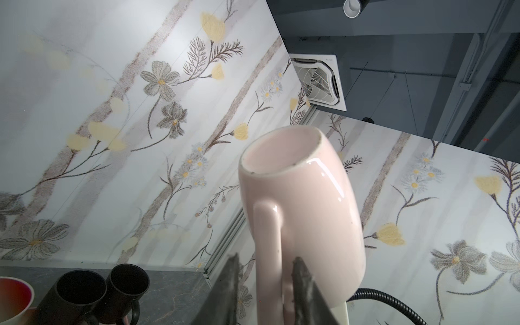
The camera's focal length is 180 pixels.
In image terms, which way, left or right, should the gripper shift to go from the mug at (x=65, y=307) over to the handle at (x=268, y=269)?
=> right
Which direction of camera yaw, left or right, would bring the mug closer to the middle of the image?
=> left
